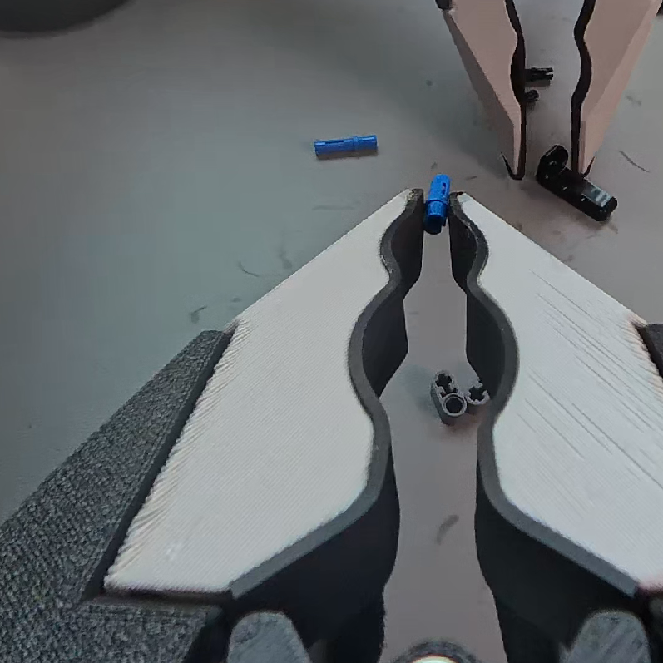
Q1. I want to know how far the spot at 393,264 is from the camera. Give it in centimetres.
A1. 11.1

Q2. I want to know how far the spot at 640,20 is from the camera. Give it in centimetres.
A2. 19.1

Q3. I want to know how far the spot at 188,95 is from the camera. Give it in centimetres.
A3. 27.7

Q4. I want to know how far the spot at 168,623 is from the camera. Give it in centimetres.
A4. 6.7

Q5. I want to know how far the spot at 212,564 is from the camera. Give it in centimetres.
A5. 7.1

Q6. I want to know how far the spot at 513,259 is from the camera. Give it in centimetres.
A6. 10.7

